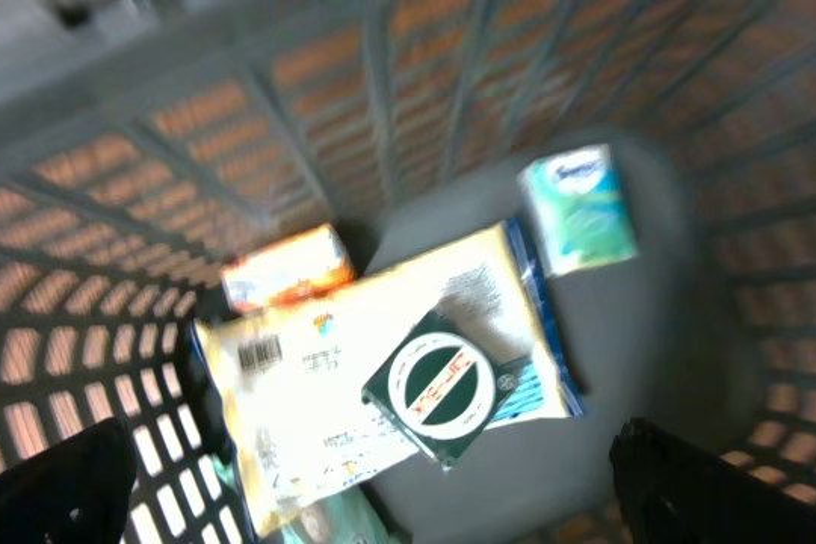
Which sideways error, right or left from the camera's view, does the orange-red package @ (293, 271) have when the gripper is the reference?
left
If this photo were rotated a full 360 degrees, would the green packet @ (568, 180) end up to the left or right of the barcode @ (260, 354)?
right
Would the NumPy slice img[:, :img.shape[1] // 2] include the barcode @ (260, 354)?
yes
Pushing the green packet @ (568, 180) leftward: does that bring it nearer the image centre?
yes
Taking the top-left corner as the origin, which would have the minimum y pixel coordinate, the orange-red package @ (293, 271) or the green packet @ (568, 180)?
the green packet
